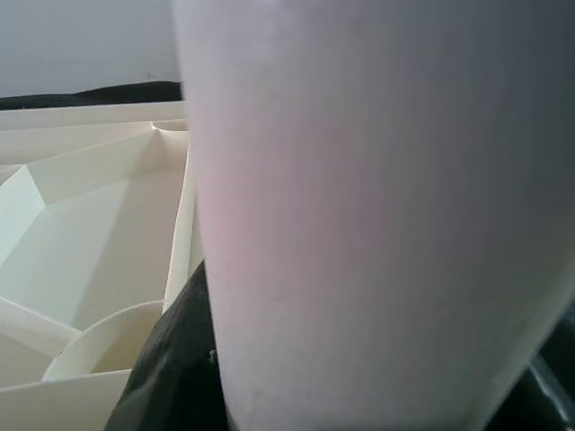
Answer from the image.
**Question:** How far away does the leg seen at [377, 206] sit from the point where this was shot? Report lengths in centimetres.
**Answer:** 4.6 cm.

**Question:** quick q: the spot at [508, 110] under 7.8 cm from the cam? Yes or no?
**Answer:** Yes.

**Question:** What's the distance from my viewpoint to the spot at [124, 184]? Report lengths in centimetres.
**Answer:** 27.8 cm.

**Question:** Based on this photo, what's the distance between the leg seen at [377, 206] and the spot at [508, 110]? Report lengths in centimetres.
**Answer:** 1.8 cm.

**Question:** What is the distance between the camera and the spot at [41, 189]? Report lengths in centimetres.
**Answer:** 26.3 cm.

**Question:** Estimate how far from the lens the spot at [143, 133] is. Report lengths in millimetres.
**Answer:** 295 mm.

